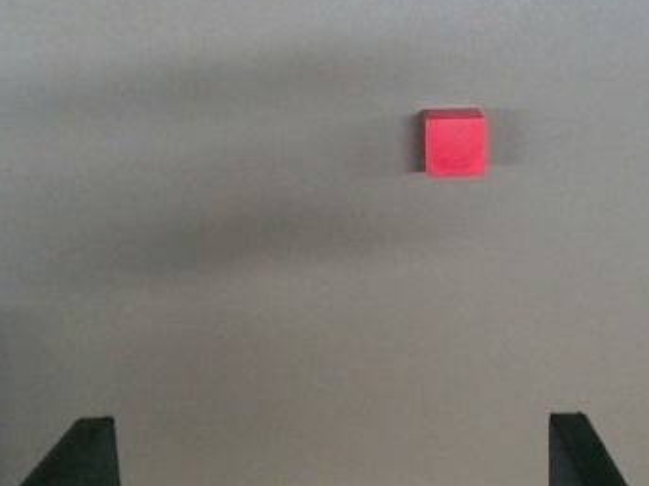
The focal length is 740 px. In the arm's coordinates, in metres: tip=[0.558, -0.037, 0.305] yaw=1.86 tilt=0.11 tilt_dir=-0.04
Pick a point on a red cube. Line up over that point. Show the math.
Red cube: pixel (455, 144)
Going straight down, the gripper lands at: (378, 144)
Gap right in the picture ≈ 0.047 m
Gap up in the picture ≈ 0.006 m
Picture right, in the arm's axes = (cos(yaw), sin(yaw)) = (cos(1.86), sin(1.86)) = (-0.285, 0.958)
Picture up, in the arm's axes = (-sin(yaw), cos(yaw)) = (-0.958, -0.285)
Move = gap right · picture right + gap up · picture up = 0.047 · (-0.285, 0.958) + 0.006 · (-0.958, -0.285) = (-0.019, 0.043) m
New position = tip + move = (0.558, -0.037) + (-0.019, 0.043) = (0.539, 0.006) m
Length of the move = √((-0.019)² + 0.043²) = 0.047 m
Lined up before moving (within 0.02 m)? 0.047 ≥ 0.02, so no
